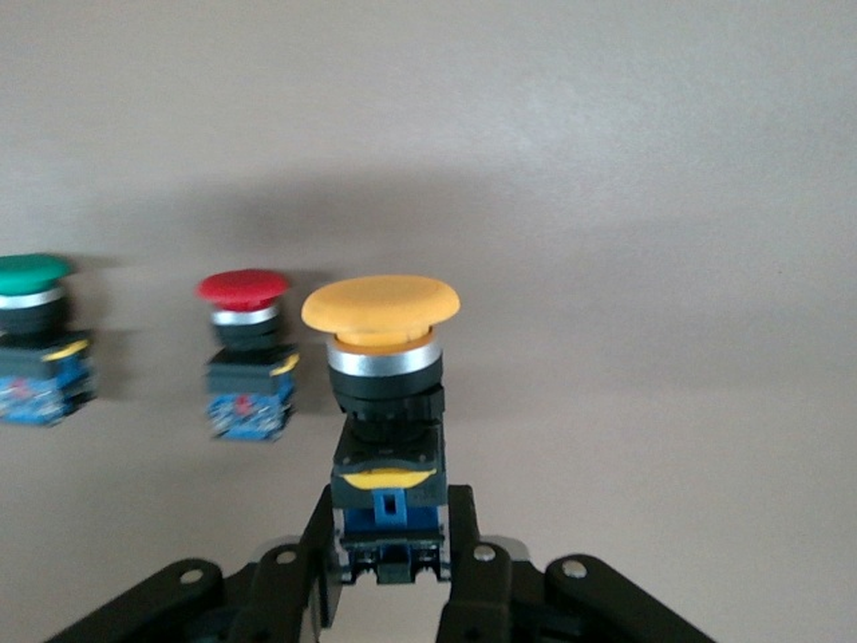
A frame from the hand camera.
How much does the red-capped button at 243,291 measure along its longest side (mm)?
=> Approximately 38 millimetres.
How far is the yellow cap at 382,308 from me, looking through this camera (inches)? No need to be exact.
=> 5 inches from the camera.
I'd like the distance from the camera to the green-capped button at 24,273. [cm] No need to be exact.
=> Approximately 23 centimetres.
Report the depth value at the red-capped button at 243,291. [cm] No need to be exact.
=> Looks like 23 centimetres.
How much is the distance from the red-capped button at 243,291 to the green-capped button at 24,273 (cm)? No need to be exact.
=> Approximately 10 centimetres.
